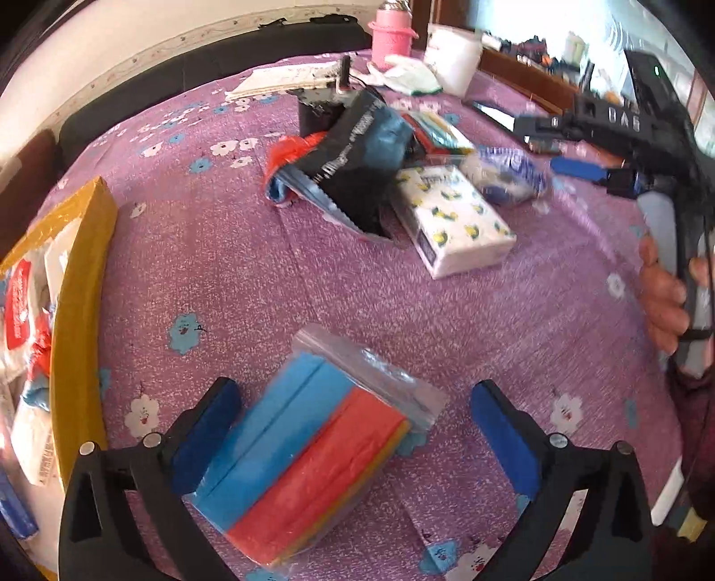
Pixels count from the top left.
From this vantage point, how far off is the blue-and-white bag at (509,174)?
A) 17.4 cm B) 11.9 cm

A) 17.4 cm

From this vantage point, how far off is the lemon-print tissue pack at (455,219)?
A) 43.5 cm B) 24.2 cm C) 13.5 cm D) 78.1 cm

C) 13.5 cm

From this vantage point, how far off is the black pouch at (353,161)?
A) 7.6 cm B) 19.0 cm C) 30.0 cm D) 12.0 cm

D) 12.0 cm

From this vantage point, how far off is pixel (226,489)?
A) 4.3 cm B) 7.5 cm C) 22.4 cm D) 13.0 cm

B) 7.5 cm

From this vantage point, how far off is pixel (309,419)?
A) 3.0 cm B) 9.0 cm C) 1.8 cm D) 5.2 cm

B) 9.0 cm

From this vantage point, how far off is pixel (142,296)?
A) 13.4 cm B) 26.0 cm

A) 13.4 cm

